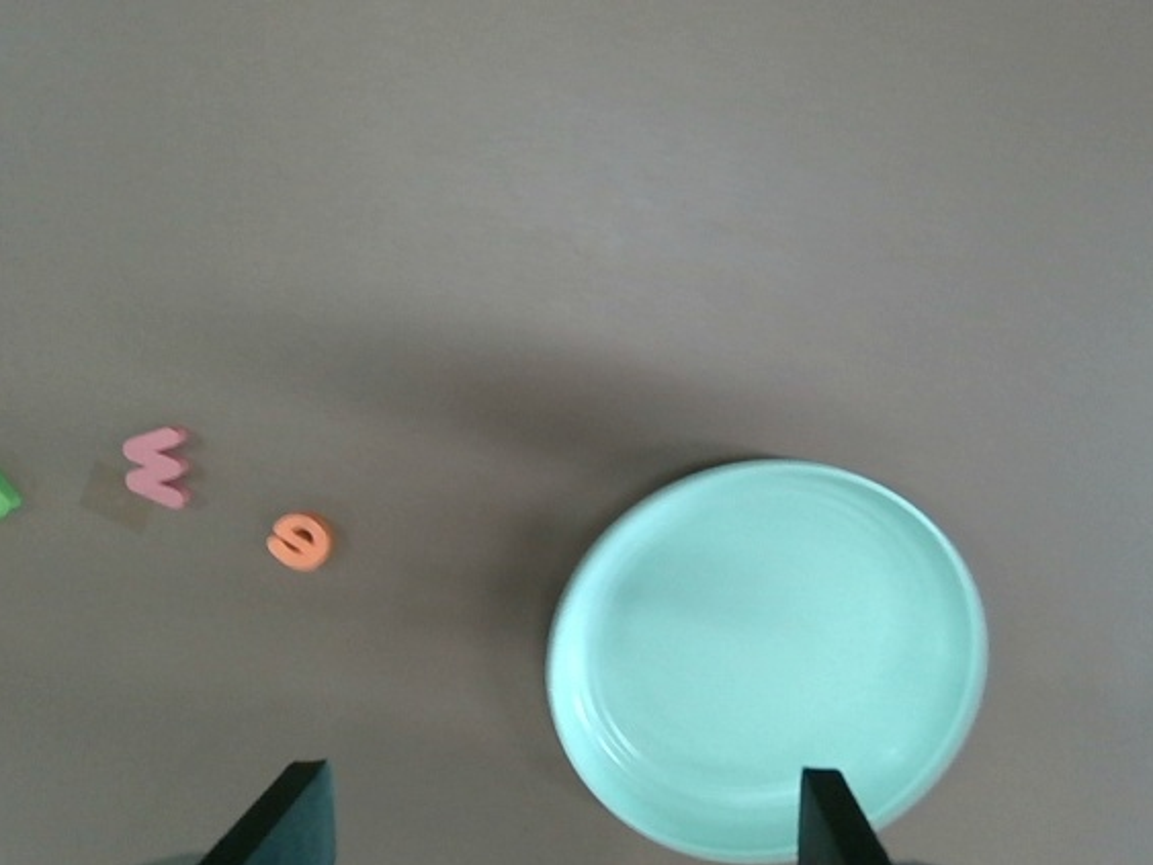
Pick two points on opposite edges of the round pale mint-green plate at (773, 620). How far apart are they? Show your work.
Actual span: about 19.9 cm
Edge pixels: (558, 733), (972, 582)
Span in pixels = sqrt((972 - 558)^2 + (733 - 582)^2) = 441 px
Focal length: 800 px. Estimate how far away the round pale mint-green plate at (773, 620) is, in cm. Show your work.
Distance = focal length * actual span / span in pixels = 800 * 19.9 / 441 = 36.1 cm
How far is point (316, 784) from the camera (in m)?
0.141
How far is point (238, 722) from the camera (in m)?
0.386
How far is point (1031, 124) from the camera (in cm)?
32.8
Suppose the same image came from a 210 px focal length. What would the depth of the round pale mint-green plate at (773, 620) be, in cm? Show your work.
Distance = focal length * actual span / span in pixels = 210 * 19.9 / 441 = 9.5 cm
